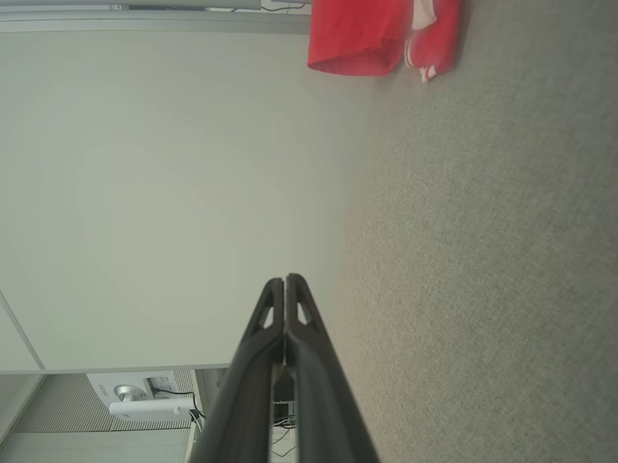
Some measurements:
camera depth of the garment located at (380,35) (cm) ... 24
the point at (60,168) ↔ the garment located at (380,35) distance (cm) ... 75
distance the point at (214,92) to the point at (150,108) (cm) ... 14
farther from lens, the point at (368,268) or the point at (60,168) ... point at (60,168)
